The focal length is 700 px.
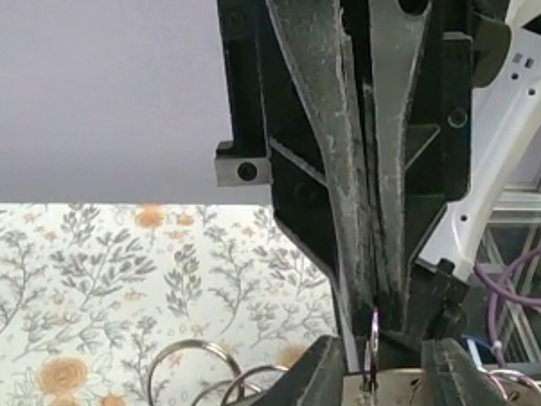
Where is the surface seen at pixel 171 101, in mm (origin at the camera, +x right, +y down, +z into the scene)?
(-105, -110, 807)

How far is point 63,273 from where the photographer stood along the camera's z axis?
2.394ft

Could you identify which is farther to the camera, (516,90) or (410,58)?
(516,90)

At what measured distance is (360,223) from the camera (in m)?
0.146

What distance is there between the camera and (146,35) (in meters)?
0.762

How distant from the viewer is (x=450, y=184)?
210 millimetres

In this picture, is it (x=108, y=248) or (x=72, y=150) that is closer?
(x=108, y=248)

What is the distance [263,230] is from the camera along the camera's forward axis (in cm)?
79.2

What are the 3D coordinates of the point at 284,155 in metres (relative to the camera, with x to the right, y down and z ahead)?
(0.005, -0.013, 0.203)

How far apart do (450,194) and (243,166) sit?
6.4 cm

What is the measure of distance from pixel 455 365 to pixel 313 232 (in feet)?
0.276

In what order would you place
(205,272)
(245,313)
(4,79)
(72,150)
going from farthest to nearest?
1. (72,150)
2. (4,79)
3. (205,272)
4. (245,313)

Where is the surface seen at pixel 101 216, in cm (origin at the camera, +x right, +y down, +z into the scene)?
(-18.0, 1.6, 80.4)

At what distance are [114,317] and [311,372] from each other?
0.593m

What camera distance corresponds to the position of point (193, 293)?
2.334 ft

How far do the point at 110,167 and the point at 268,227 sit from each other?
0.199m

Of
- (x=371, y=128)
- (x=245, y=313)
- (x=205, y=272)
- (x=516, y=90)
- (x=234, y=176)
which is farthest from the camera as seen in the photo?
(x=205, y=272)

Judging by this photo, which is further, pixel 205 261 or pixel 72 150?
pixel 72 150

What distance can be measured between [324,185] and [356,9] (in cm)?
5.1

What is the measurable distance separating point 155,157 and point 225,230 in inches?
5.09

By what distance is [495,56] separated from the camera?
0.323 metres

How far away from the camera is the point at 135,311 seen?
2.261ft

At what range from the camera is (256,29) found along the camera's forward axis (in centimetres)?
19.6
